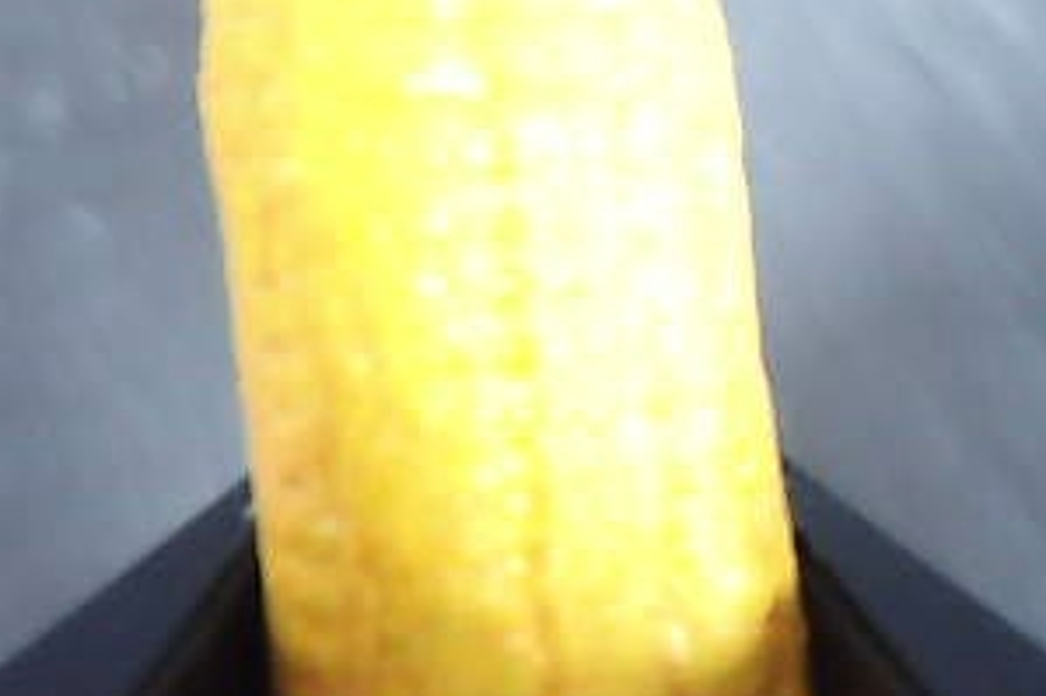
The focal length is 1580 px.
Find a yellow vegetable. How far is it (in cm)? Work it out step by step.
Pixel: (470, 89)
Opposite edges: (232, 290), (748, 248)
Apparent size = √((748 − 232)² + (290 − 248)²) = 518 px
True size ≈ 3.6 cm
Distance = focal length × true size ÷ apparent size = 1580 × 3.6 ÷ 518 = 11.0 cm
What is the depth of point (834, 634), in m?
0.114
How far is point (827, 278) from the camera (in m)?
0.493
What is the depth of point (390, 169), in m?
0.102
